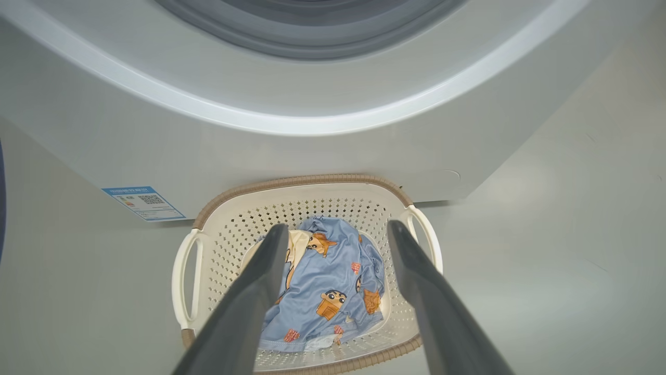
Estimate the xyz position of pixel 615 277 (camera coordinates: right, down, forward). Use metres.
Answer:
(0.633, 0.177, 0.536)

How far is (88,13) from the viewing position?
0.174 meters

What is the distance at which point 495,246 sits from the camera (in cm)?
50.7

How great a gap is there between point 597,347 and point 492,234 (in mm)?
288

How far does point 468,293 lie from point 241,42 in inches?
19.78

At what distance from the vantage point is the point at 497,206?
0.550 metres

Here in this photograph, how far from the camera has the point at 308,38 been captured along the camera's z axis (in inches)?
8.85

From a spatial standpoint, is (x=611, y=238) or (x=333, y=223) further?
(x=611, y=238)

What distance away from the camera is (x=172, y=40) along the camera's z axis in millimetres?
203

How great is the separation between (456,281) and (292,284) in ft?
0.978

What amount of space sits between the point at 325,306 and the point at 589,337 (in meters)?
0.528

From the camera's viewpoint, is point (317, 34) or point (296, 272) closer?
point (317, 34)

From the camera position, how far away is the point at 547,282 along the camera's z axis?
1.624 ft

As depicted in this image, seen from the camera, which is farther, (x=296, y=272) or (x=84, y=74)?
(x=296, y=272)

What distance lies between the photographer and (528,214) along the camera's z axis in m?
0.558

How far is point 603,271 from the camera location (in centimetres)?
53.5

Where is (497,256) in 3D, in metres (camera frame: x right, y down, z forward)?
(0.324, 0.115, 0.497)
